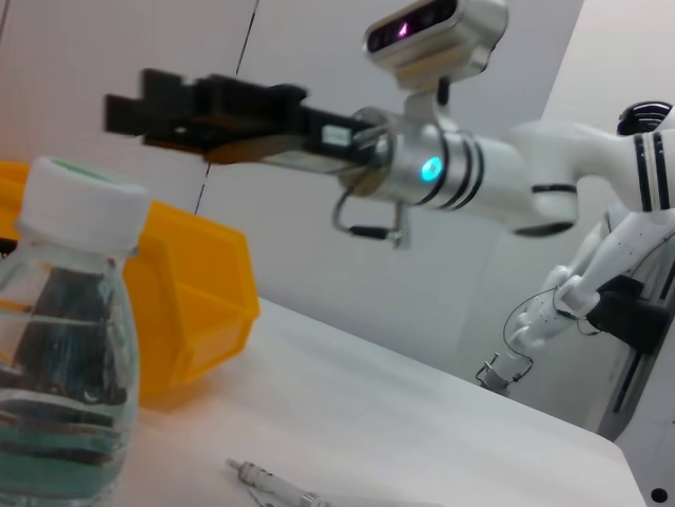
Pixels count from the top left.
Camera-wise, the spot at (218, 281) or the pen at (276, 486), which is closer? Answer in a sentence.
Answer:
Of the spot at (218, 281) and the pen at (276, 486), the shallower in depth is the pen at (276, 486).
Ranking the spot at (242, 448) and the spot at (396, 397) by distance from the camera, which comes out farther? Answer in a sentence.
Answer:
Looking at the spot at (242, 448) and the spot at (396, 397), the one further back is the spot at (396, 397).
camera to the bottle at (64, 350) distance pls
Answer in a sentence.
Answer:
Looking through the camera, the bottle at (64, 350) is about 16.8 cm away.
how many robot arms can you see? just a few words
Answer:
two arms
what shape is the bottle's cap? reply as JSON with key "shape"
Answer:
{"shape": "cylindrical"}
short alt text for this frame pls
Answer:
White robot arm over a tabletop workspace
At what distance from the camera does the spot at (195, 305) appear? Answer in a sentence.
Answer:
From where the picture was taken, the spot at (195, 305) is about 54.3 cm away.
